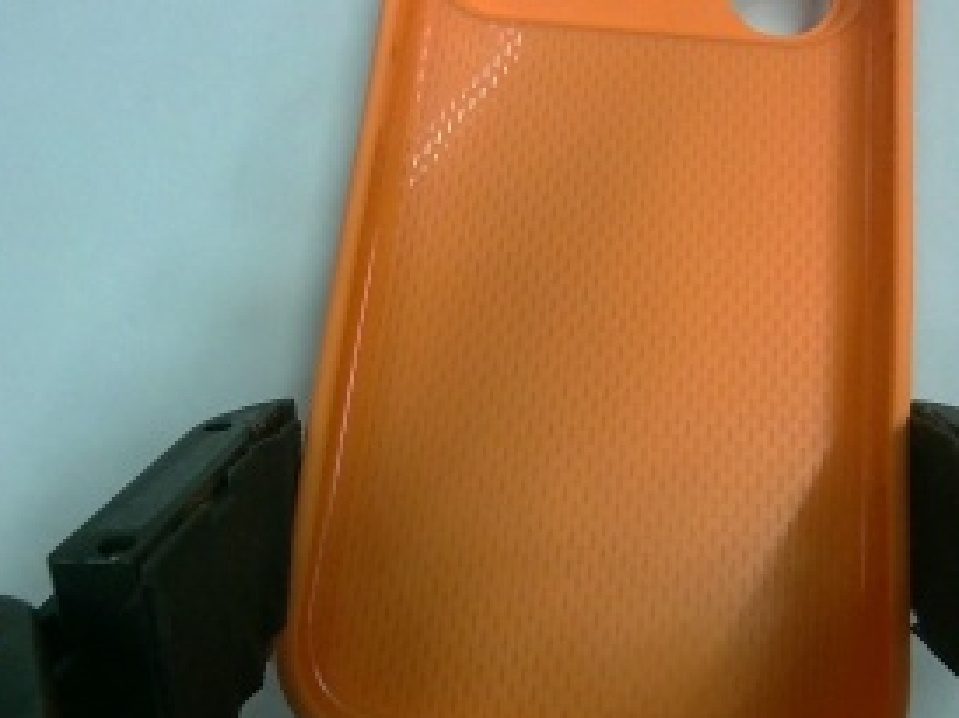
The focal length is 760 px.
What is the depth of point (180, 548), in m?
0.064
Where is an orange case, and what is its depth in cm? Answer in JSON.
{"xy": [600, 604], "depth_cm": 8.7}
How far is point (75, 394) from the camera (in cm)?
11.5
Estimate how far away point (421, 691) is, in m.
0.085
